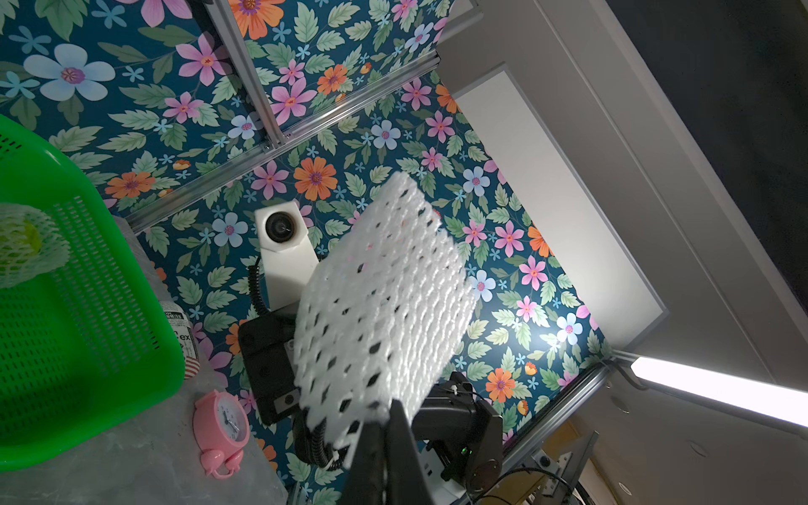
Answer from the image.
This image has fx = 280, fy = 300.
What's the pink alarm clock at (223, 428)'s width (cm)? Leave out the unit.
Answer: 10.4
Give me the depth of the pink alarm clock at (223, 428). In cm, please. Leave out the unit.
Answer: 51.6
